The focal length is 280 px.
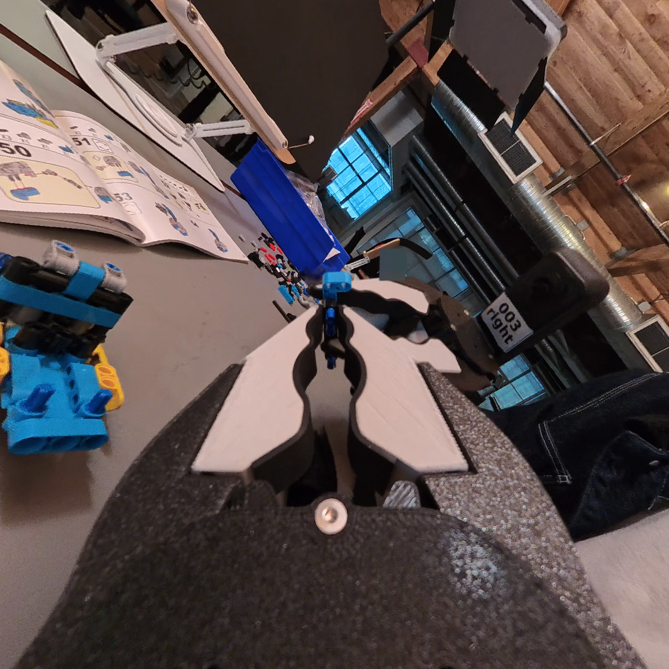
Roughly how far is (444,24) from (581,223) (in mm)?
3976

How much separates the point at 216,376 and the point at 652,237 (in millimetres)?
4664

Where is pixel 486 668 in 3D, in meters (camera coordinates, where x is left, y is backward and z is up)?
(-0.020, -0.037, -0.044)

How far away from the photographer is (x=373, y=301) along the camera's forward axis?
184mm

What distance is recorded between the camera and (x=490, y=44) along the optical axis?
65.9 centimetres

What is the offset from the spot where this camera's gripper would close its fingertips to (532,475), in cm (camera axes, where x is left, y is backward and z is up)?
(-4.4, 9.0, -4.6)

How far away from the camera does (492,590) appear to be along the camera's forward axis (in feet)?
0.141

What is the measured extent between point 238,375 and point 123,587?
5.3 centimetres

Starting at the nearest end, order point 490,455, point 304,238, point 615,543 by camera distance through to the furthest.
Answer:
point 490,455 → point 615,543 → point 304,238

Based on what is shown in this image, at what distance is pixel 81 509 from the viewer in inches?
4.06

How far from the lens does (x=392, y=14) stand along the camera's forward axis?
147.99 inches

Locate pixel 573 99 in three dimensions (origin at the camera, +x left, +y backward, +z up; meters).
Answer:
(-2.422, -2.842, 2.383)

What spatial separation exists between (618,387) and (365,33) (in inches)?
26.39

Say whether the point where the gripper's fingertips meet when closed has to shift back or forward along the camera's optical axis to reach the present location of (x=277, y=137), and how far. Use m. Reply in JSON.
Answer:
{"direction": "forward", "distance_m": 0.286}

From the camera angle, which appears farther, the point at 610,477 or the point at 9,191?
the point at 610,477

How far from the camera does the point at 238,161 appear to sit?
9.815 ft

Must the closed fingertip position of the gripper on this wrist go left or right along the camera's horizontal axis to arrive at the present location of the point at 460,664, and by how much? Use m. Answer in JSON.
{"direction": "right", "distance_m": 0.016}

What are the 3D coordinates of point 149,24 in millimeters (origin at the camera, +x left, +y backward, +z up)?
(1301, -1971, 2177)

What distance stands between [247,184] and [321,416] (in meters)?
0.546

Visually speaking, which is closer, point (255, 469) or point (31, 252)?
point (255, 469)

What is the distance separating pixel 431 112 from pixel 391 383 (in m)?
6.200

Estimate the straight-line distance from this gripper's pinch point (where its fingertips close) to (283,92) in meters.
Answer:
0.449

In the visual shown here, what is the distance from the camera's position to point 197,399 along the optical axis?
8.1 centimetres

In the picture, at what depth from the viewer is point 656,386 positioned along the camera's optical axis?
0.308 meters

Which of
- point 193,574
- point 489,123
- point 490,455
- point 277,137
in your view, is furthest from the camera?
point 489,123

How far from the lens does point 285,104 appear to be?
0.436 metres

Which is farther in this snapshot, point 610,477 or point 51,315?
point 610,477
